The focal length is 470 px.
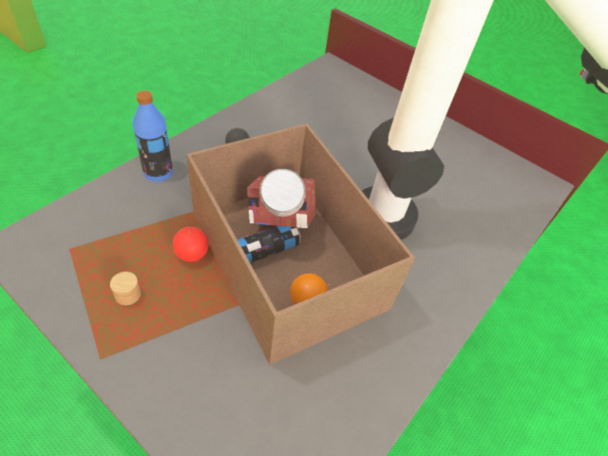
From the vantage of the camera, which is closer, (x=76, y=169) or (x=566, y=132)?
(x=566, y=132)

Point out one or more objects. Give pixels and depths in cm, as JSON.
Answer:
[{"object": "can", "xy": [282, 192], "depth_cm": 86.3}, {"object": "bottle", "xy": [152, 139], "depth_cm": 97.4}, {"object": "cylinder", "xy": [125, 288], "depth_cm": 83.7}]

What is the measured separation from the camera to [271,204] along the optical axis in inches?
33.79

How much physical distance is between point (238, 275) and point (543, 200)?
0.80 metres

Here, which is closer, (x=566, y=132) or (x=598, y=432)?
(x=566, y=132)

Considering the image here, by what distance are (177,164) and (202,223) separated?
226mm

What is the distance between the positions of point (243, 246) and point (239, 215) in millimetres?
136

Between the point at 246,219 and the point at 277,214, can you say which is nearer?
the point at 277,214

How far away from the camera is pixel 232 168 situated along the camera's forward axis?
964 millimetres

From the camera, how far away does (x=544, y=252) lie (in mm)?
1944

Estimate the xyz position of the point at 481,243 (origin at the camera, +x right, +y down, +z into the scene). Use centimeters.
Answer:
(39.5, 3.5, 104.8)

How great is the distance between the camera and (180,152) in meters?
1.14

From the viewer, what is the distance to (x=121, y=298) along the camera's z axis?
2.767 feet

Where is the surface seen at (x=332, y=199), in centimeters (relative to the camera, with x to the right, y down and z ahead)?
(5.8, -5.8, 97.6)

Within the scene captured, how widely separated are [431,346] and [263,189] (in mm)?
426

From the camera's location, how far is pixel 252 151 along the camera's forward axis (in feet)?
3.14

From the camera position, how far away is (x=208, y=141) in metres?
1.17

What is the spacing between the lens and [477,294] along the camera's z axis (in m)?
0.96
